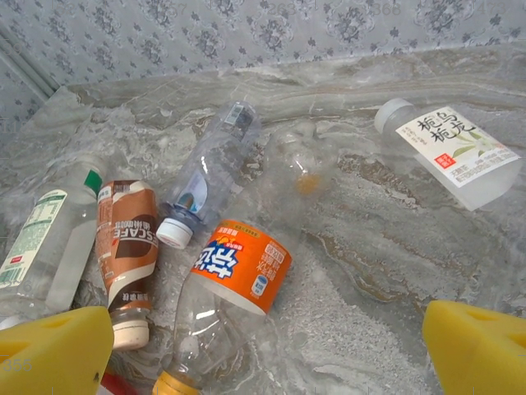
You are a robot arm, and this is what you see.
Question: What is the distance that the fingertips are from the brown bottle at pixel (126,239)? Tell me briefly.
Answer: roughly 24.3 cm

